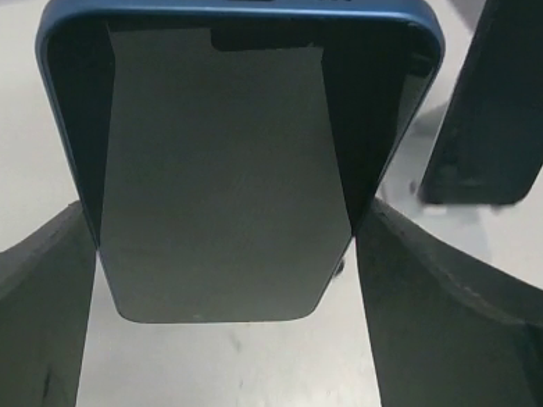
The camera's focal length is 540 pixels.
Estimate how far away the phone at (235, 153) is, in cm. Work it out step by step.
Real size ~ 6.8 cm
Opposite edges: (66, 149), (389, 158)
Size in the image = sqrt((389 - 66)**2 + (158 - 149)**2) = 323 px
Depth = focal length * real size / size in the image = 540 * 6.8 / 323 = 11.4 cm
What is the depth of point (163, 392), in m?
0.299
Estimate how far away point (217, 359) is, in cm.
31.1
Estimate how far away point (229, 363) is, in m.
0.311
